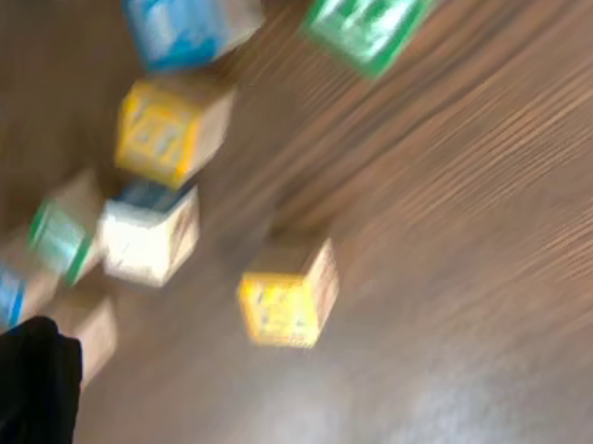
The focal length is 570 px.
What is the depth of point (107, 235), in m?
0.251
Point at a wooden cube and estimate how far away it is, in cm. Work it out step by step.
Location: (291, 284)
Opposite edges: (238, 291), (336, 291)
Size in the image = 336 - 238 = 98 px
Real size ~ 4.3 cm
Depth = focal length * real size / size in the image = 570 * 4.3 / 98 = 25.0 cm
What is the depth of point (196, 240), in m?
0.276
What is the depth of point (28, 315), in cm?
30.6
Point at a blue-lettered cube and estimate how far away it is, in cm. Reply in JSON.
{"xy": [189, 0], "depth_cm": 19.1}
